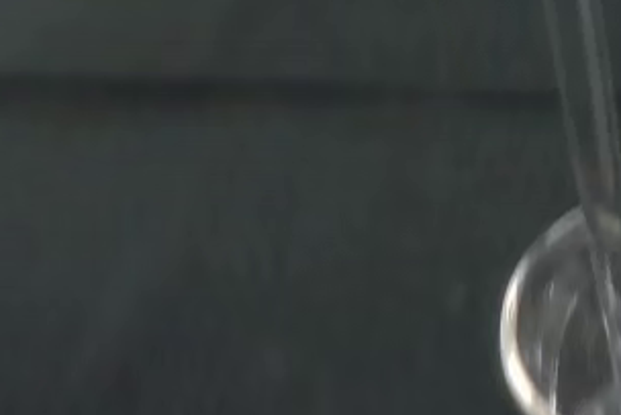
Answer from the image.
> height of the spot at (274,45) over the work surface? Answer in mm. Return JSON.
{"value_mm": 0}
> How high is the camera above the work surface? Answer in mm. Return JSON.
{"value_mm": 307}
